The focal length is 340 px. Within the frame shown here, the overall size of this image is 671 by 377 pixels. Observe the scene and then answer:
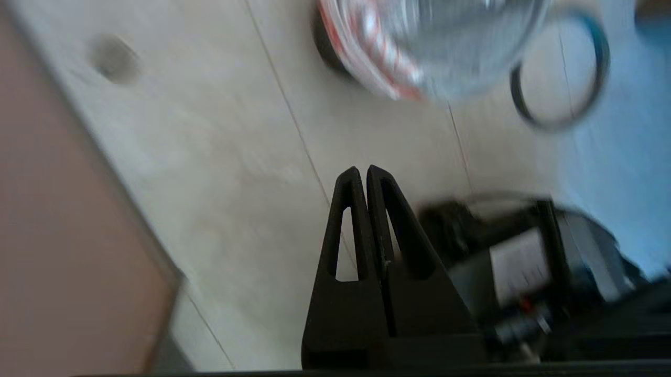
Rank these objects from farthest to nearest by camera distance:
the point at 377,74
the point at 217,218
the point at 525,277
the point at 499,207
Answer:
the point at 499,207, the point at 217,218, the point at 525,277, the point at 377,74

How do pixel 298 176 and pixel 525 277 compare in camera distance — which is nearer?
pixel 525 277

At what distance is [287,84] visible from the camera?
60.4 centimetres

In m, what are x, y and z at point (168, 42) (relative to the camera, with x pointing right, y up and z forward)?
(-0.261, 0.244, 0.549)

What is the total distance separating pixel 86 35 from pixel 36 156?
0.241m

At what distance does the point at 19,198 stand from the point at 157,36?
1.095ft

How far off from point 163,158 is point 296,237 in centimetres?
27.2

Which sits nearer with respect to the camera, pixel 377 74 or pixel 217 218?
pixel 377 74

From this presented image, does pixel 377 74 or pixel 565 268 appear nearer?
pixel 377 74

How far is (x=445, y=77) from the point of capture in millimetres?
371

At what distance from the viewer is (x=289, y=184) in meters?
0.634

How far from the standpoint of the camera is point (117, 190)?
0.526 m

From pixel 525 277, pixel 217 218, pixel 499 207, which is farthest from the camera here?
pixel 499 207

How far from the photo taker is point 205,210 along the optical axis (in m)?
0.601

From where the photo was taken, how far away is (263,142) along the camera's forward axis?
604mm

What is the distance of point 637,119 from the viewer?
2.828 ft

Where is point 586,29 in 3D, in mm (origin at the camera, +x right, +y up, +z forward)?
(575, 367, 751)

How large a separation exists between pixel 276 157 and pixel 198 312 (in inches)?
12.52

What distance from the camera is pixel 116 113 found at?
0.543 meters

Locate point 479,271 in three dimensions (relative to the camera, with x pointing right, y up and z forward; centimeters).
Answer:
(21.7, -11.4, 49.1)

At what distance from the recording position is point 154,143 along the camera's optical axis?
0.565 metres

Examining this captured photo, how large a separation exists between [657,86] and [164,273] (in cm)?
121.2

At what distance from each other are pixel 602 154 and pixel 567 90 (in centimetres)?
21.0
